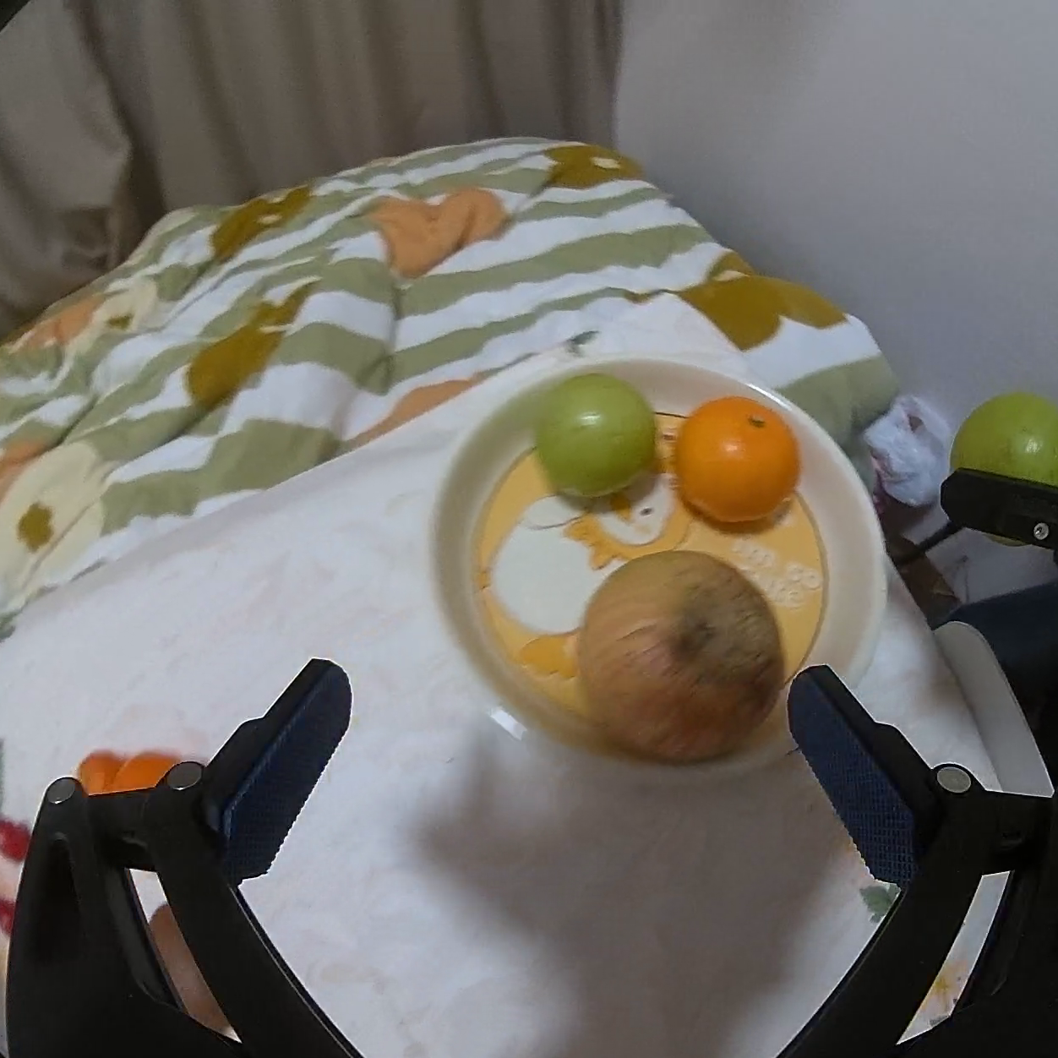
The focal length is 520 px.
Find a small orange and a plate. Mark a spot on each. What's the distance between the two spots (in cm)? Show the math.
Small orange: pixel (737, 455), depth ≈ 20.4 cm
Plate: pixel (521, 554), depth ≈ 22.8 cm
Gap across the image ≈ 9.8 cm
Depth gap = 22.8 - 20.4 = 2.4 cm
Straight-line distance = √(gap across the image² + depth gap²) = √(9.8² + 2.4²) = 10.1 cm
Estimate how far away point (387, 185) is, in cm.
77.4
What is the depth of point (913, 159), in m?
0.440
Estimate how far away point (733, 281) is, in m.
0.489
